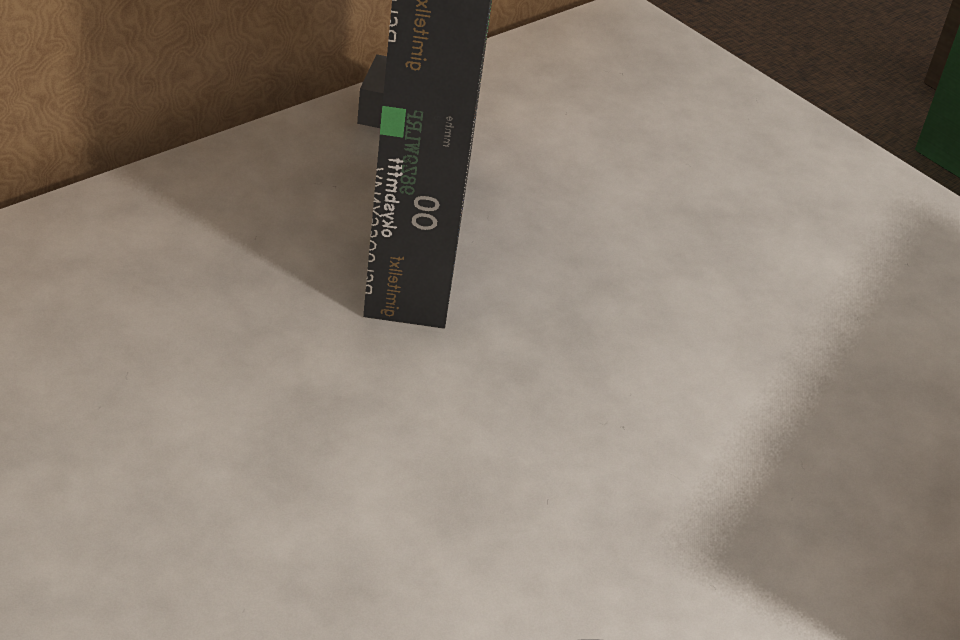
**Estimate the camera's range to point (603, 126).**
About 119.8 centimetres.

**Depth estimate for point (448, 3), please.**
About 84.8 centimetres.

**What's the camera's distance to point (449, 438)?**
About 92.4 centimetres.

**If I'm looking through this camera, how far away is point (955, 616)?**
About 86.6 centimetres.

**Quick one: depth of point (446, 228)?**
About 94.6 centimetres.

